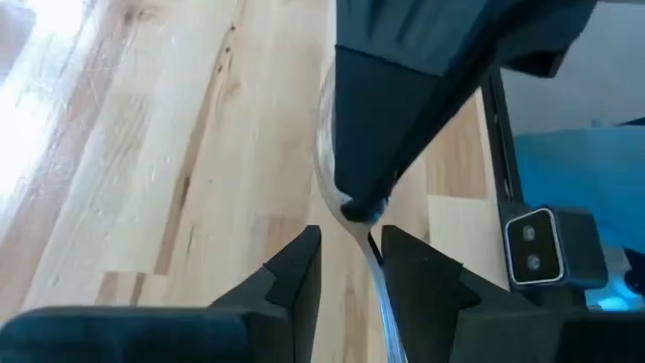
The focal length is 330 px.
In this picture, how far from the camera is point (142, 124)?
0.260 m

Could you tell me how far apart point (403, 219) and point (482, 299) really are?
0.182 m

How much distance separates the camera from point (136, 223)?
0.229 m

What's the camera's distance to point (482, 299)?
0.061 m

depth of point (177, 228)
0.229 m

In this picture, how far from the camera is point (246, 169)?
0.249 m

